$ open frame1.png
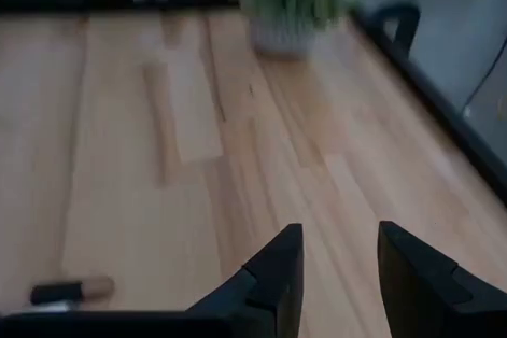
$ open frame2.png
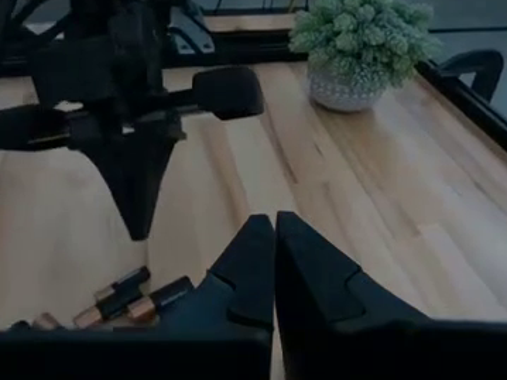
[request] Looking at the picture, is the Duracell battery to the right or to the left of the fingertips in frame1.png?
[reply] Left
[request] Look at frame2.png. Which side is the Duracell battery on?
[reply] Left
